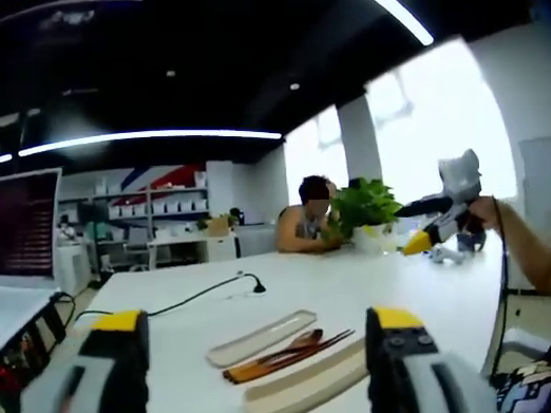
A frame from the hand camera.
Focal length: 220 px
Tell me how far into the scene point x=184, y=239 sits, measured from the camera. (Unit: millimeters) 2801 millimeters.
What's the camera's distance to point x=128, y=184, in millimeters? 4166 millimeters.
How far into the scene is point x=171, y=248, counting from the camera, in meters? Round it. Maybe 3.53 meters.
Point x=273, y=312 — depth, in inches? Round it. 19 inches from the camera.
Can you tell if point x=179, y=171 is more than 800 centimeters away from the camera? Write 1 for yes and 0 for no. 0
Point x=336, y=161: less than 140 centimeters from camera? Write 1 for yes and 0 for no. 0
